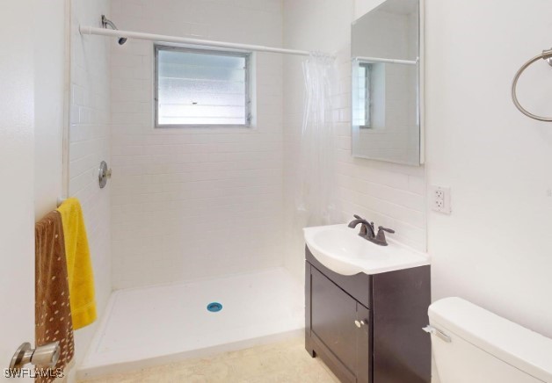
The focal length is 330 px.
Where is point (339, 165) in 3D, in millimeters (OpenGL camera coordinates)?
(430, 175, -2244)

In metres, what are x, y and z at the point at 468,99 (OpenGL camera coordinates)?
(0.77, 0.37, -1.32)

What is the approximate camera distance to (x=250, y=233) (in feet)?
10.5

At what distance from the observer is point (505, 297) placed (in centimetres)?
121

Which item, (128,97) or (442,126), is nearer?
(442,126)

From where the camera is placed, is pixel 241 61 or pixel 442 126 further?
pixel 241 61

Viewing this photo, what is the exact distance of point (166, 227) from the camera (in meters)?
2.95

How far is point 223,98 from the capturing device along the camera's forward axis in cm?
313

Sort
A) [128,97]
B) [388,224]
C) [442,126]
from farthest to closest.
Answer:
[128,97]
[388,224]
[442,126]

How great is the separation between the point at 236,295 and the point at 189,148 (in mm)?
1346

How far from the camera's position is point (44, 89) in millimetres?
1300

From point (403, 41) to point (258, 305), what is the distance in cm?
209

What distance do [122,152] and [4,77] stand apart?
92.6 inches

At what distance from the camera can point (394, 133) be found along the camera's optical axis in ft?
5.78

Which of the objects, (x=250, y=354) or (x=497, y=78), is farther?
(x=250, y=354)

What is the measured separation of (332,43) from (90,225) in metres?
2.00

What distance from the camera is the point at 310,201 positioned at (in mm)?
2293

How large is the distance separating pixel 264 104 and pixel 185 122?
2.42 ft

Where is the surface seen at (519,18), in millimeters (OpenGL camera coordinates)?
(822, 584, -1124)

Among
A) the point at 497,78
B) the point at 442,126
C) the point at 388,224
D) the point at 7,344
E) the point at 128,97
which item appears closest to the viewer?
the point at 7,344

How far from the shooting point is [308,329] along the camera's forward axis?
2053 mm

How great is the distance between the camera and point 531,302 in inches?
44.3

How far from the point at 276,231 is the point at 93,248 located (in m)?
1.64
